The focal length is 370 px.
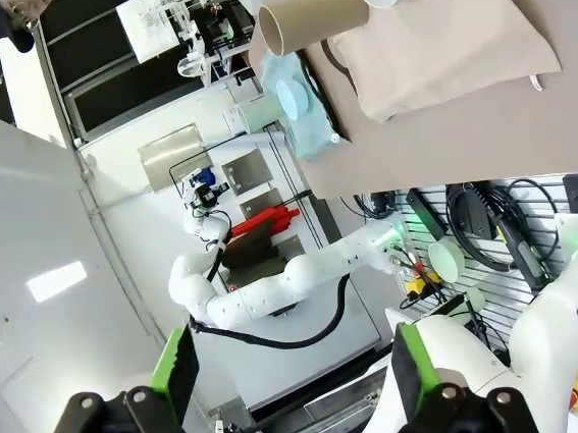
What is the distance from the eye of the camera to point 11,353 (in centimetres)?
196.8

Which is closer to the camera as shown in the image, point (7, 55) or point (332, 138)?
point (332, 138)

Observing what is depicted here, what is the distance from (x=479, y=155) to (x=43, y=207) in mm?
3802

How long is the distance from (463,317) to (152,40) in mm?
3381

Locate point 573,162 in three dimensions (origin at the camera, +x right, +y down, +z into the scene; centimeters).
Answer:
(31.2, -6.2, 31.9)

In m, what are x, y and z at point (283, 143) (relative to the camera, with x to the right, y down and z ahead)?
(-0.063, -0.924, 4.606)

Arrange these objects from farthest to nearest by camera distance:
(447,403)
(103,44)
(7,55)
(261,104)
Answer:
(103,44) > (7,55) > (261,104) > (447,403)

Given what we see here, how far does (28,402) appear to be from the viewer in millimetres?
1877

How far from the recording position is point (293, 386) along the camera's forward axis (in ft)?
14.750

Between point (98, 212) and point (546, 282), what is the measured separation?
4.618 metres

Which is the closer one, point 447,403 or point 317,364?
point 447,403

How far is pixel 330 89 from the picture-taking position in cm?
81.0

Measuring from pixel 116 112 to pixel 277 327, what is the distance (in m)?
3.481

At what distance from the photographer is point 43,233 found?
2.983m

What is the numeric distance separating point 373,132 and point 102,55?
4.864 m

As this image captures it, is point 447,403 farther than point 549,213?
No

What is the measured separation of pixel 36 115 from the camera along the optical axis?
12.179ft

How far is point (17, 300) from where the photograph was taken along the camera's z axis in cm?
229.7

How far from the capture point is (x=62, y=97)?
4.176 metres

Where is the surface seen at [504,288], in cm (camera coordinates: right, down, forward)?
(50.1, 16.4, 75.2)

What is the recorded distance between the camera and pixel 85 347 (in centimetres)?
283.8

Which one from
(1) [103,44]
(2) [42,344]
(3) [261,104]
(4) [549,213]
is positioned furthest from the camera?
(1) [103,44]

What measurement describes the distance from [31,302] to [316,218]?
336.7cm
